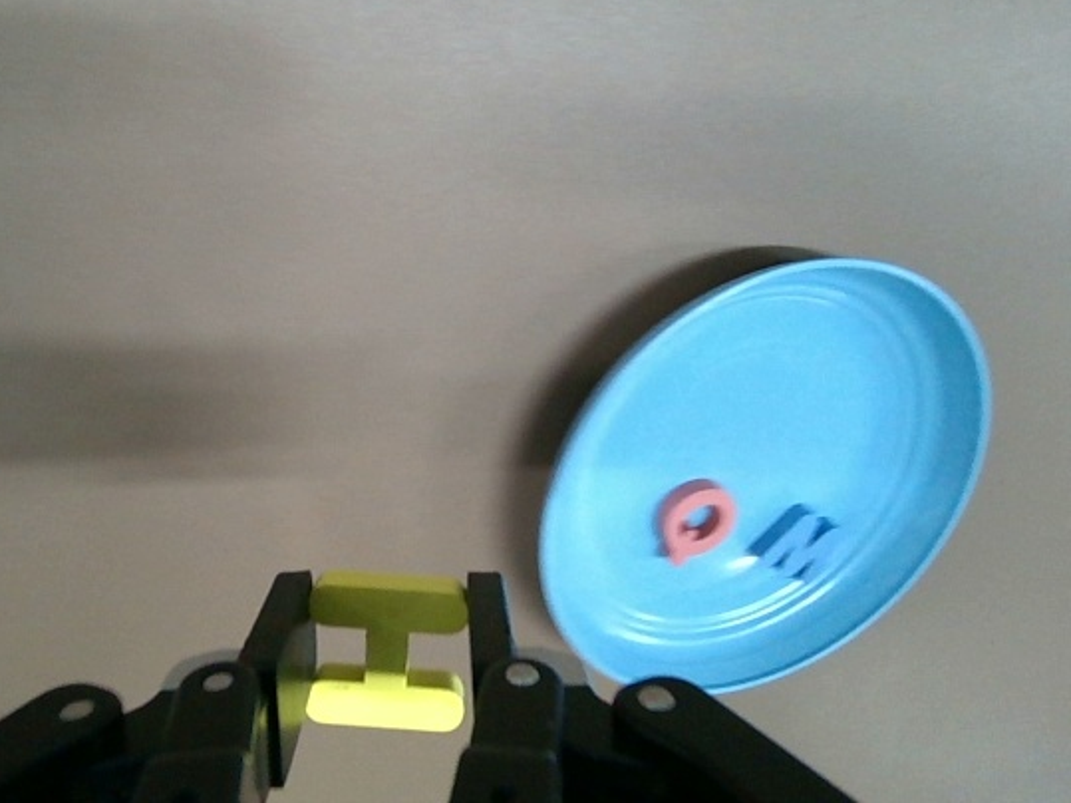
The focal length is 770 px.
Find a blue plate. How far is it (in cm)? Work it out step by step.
Location: (785, 440)
Edges: (558, 625), (970, 325)
Size in pixels = sqrt((970 - 558)^2 + (625 - 325)^2) = 510 px
Physical size: about 19.5 cm
Distance = focal length * physical size / size in pixels = 770 * 19.5 / 510 = 29.4 cm
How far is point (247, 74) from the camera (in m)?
0.221
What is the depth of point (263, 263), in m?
0.241
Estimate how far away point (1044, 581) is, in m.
0.410
